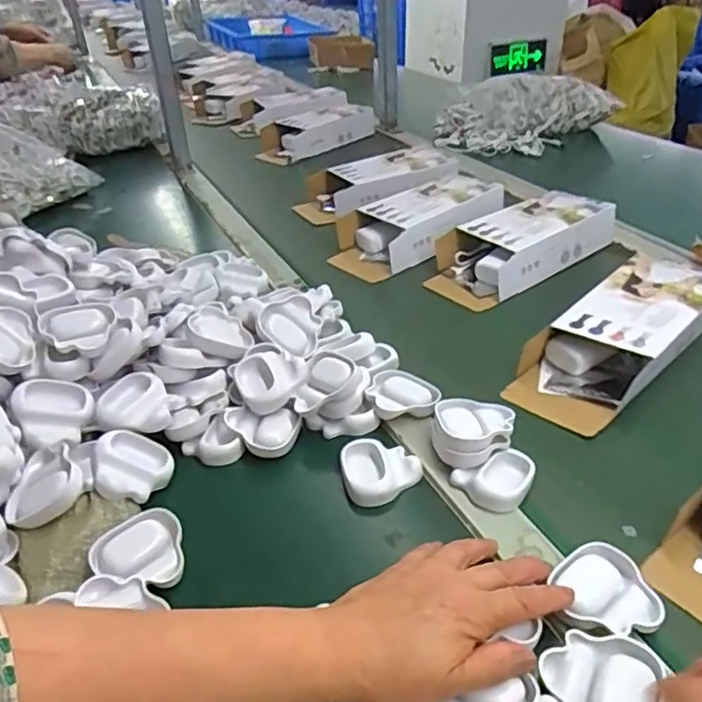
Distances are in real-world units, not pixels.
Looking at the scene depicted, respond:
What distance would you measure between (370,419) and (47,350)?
0.919 feet

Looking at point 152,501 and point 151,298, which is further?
point 151,298

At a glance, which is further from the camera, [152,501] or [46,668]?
[152,501]

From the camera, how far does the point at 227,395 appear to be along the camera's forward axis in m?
0.559

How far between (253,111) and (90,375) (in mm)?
958

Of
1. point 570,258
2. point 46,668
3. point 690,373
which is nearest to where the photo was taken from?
point 46,668

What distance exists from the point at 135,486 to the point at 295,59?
1.798 metres

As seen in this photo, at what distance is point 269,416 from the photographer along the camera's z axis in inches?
21.00

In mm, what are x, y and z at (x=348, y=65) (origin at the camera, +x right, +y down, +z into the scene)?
(-7, -804, 1801)

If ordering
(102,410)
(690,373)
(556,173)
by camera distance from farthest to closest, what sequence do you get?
1. (556,173)
2. (690,373)
3. (102,410)

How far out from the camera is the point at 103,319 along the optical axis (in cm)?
55.2

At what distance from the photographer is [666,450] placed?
1.607 feet

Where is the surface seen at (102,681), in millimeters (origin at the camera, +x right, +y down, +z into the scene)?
(-114, 152, 276)

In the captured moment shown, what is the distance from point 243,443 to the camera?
0.517 meters

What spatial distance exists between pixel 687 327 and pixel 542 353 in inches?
4.89

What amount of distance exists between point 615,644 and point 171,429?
362 mm

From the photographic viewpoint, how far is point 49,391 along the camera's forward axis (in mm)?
512

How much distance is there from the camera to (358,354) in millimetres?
579

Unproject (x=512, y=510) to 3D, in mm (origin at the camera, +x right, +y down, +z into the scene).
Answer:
(119, 118, 450)

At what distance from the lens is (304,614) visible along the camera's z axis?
0.331 metres

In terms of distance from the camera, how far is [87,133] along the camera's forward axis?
3.850 ft

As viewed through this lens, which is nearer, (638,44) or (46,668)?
(46,668)
